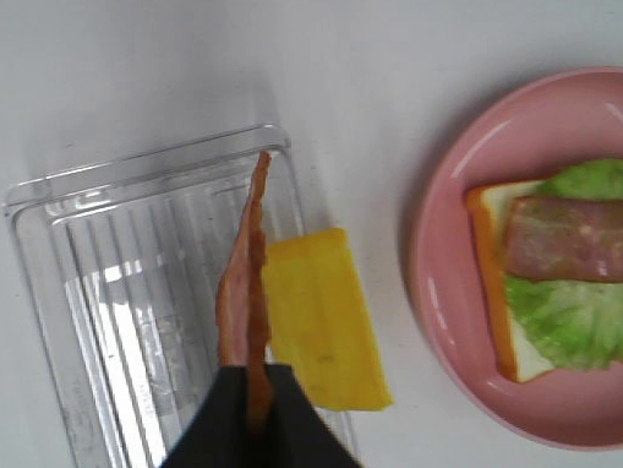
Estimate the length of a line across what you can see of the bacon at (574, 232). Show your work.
Real size ≈ 4.1 cm
Opposite edges: (573, 278), (576, 200)
Size in pixels = √((576 - 573)² + (278 - 200)²) = 78 px
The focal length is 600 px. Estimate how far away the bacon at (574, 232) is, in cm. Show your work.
Distance from the camera = focal length × real size / size in pixels = 600 × 4.1 / 78 = 31.5 cm
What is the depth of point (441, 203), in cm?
34.1
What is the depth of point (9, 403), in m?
0.322
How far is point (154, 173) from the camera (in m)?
0.326
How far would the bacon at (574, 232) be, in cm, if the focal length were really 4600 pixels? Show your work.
Distance from the camera = focal length × real size / size in pixels = 4600 × 4.1 / 78 = 241.8 cm
